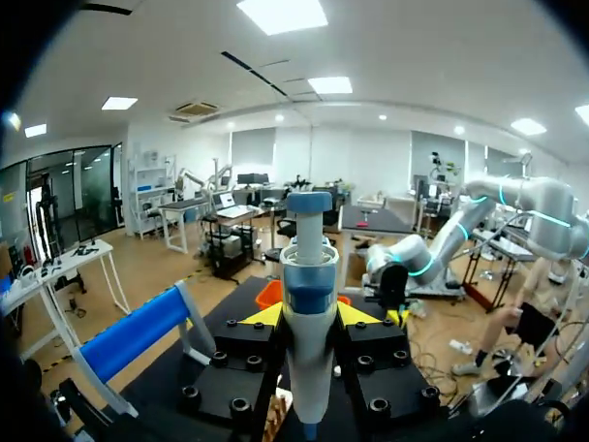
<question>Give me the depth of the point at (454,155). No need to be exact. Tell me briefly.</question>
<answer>That's 4.0m.</answer>
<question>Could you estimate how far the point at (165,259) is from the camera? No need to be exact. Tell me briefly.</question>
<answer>Looks like 2.7m.</answer>
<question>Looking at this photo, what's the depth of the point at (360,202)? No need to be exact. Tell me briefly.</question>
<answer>3.5m, roughly.</answer>
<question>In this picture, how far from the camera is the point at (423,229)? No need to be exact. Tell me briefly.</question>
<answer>Its depth is about 4.1m.</answer>
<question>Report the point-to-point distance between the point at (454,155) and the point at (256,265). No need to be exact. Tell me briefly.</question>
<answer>Around 5.4m, point to point.</answer>
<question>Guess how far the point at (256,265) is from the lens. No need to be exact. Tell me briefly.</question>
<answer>Its depth is about 2.7m.</answer>
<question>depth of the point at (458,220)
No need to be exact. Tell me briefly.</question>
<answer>0.6m, roughly.</answer>
